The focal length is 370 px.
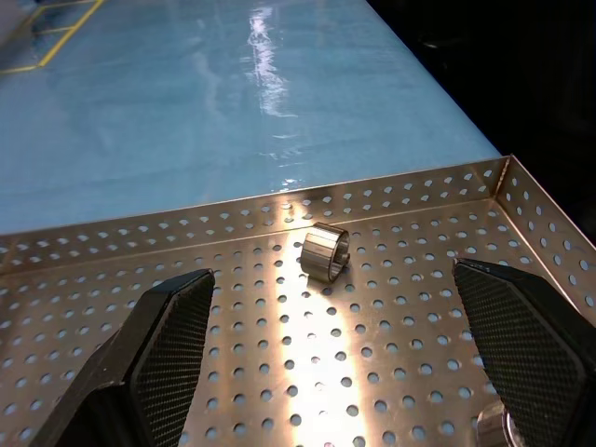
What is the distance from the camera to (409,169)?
33.3cm

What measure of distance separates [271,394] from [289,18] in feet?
2.025

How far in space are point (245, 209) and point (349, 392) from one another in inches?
5.63

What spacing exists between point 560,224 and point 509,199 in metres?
0.049

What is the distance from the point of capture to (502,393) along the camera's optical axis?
0.273 feet

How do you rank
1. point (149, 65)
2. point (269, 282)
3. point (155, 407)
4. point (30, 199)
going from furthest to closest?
point (149, 65), point (30, 199), point (269, 282), point (155, 407)

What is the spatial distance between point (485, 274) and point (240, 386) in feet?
0.562

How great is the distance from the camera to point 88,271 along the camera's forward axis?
0.941 ft

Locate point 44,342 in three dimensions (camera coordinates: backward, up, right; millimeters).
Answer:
(-255, -82, -179)

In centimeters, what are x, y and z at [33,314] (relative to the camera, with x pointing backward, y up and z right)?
(-27.0, -6.5, -19.8)

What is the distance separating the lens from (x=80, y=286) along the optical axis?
0.279 meters

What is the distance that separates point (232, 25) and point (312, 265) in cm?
56.1

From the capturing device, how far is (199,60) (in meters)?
0.554

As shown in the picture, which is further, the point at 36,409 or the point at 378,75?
the point at 378,75

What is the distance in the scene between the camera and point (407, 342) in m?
0.220

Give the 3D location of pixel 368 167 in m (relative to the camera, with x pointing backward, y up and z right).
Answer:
(-0.338, 0.055, 0.065)

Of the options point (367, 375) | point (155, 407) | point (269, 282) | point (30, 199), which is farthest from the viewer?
point (30, 199)

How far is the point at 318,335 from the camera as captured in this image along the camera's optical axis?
0.758 ft

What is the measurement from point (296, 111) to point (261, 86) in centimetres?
8.7

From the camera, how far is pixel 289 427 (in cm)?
19.8

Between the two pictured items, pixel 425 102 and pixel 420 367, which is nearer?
pixel 420 367

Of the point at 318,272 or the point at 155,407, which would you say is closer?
the point at 155,407

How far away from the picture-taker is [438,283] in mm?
246
